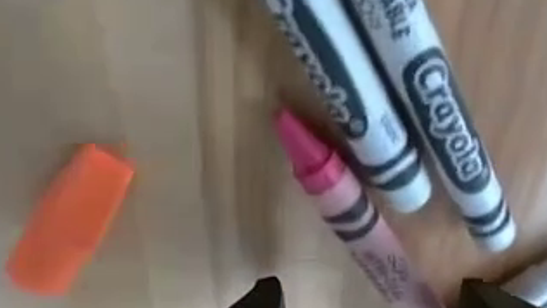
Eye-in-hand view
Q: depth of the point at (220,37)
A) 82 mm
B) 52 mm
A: A
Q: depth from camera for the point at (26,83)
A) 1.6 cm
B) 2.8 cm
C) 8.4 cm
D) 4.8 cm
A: C
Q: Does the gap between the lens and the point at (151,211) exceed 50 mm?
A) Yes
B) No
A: A
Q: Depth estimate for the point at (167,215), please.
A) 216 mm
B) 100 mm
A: B
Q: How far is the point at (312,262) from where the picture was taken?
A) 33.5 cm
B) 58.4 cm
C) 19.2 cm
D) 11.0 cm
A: D
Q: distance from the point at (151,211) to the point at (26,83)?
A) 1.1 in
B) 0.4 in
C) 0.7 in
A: A
